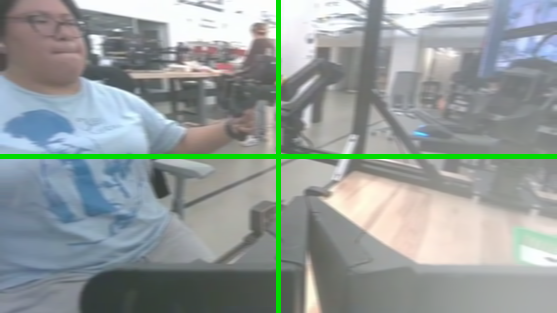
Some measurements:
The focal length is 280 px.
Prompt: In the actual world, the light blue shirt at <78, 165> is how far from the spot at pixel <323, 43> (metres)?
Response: 4.27

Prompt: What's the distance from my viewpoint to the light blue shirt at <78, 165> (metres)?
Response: 0.51

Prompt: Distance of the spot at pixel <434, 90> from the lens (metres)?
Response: 3.99

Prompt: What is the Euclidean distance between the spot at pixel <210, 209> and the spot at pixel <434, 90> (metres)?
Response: 3.54

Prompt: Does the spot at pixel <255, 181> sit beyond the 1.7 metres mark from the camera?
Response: Yes.

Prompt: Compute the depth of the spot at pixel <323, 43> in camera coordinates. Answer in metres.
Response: 4.26

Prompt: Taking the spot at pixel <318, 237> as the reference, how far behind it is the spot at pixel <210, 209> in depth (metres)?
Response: 2.15

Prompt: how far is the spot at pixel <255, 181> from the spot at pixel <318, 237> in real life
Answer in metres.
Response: 2.71

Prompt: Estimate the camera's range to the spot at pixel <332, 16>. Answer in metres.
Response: 4.15

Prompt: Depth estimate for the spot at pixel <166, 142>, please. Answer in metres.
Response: 0.72

